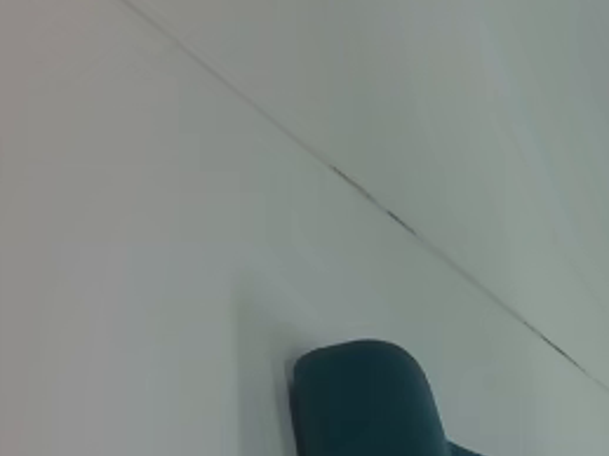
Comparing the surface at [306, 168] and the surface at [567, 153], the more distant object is the surface at [567, 153].
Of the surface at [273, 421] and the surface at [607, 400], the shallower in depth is the surface at [273, 421].
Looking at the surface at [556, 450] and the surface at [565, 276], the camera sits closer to the surface at [556, 450].
